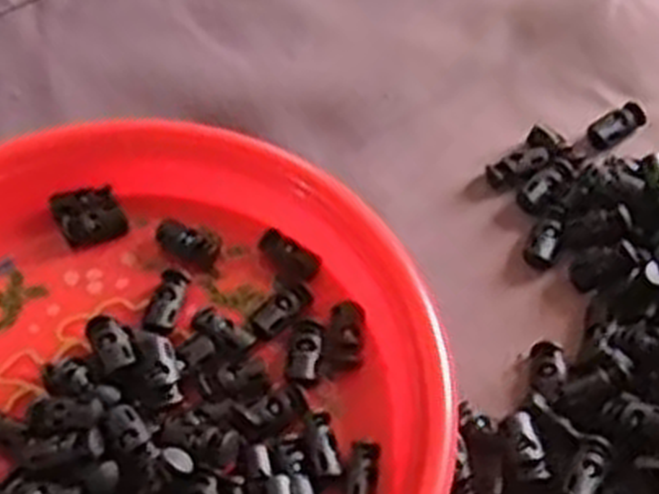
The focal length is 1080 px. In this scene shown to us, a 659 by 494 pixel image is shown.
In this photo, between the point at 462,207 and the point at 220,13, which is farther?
the point at 220,13

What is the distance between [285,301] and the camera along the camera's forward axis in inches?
17.40

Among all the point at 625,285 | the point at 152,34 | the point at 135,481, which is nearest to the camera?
the point at 135,481

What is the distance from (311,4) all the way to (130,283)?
0.177 m

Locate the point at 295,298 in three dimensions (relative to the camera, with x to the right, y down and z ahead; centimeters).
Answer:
(-1.4, 2.1, 44.5)

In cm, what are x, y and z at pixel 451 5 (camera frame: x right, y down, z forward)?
(6.0, -11.9, 52.7)

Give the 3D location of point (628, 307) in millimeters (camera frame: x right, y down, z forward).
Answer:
(120, 24, 432)

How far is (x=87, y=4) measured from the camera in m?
0.550

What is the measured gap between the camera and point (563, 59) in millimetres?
512

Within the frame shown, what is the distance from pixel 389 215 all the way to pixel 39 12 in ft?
0.703

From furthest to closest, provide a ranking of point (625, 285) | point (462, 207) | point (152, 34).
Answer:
point (152, 34)
point (462, 207)
point (625, 285)

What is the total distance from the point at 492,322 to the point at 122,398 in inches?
5.99

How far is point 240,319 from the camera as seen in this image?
1.445 ft

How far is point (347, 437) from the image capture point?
1.350ft

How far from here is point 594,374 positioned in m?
0.410

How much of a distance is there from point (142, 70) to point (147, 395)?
181 mm

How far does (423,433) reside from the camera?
1.320ft

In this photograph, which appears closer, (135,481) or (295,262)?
(135,481)

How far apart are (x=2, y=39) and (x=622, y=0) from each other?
1.010 ft

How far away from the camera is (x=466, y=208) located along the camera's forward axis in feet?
1.569

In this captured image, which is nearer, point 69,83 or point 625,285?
point 625,285

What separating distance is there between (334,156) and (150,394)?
14.5cm

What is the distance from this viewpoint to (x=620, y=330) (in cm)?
43.2
